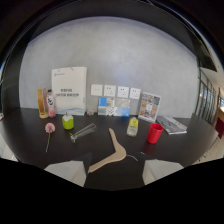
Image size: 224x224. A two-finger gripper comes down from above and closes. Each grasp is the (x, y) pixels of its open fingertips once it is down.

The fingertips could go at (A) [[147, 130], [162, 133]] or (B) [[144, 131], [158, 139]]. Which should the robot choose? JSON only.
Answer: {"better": "A", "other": "misses"}

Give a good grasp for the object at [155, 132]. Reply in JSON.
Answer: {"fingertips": [[147, 128], [162, 134]]}

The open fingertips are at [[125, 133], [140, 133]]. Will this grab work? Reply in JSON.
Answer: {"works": false, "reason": "slips"}

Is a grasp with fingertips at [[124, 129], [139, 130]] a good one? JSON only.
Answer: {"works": true}

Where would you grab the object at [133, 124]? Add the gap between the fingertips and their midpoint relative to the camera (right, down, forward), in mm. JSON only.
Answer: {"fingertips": [[126, 125], [138, 127]], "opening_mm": 69, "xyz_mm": [120, 82, 494]}

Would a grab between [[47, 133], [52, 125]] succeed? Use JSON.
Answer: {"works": true}

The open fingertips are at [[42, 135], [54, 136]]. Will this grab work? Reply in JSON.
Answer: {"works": false, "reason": "slips"}

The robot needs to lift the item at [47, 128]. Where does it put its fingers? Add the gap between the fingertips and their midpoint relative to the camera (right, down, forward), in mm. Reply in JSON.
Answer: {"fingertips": [[44, 131], [55, 126]], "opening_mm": 76, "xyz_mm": [-351, 93, 395]}

